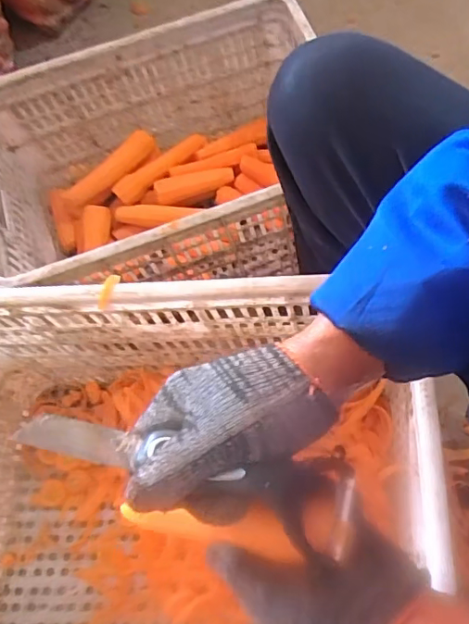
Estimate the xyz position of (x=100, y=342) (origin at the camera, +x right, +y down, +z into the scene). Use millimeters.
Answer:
(-171, 42, 734)

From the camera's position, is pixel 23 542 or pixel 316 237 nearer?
pixel 316 237

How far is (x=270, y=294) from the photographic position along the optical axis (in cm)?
56.6

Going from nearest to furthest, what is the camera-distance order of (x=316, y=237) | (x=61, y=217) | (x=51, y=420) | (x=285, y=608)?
1. (x=285, y=608)
2. (x=316, y=237)
3. (x=51, y=420)
4. (x=61, y=217)

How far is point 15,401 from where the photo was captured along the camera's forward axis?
2.914 ft

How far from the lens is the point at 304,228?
52.6cm

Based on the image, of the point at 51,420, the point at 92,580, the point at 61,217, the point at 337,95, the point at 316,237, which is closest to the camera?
the point at 337,95

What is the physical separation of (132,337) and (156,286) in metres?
0.144

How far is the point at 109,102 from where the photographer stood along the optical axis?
0.936 metres

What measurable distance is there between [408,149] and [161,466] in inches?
12.09

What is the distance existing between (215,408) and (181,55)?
75.3 cm

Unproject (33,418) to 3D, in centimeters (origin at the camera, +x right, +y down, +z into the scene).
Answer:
(-31.0, 17.3, 89.0)

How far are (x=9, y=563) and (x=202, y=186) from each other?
67.1 centimetres

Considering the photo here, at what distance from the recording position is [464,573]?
0.682 m

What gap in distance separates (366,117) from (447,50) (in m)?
0.829

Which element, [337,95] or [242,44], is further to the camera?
[242,44]

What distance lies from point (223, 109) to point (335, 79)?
0.634 metres

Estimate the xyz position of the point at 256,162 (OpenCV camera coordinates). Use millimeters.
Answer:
(46, -265, 946)

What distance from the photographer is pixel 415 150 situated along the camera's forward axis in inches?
16.22

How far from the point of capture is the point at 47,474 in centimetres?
85.8

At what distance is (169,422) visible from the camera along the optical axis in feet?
1.027

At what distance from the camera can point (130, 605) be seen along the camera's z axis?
760mm

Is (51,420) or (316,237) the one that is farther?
(51,420)
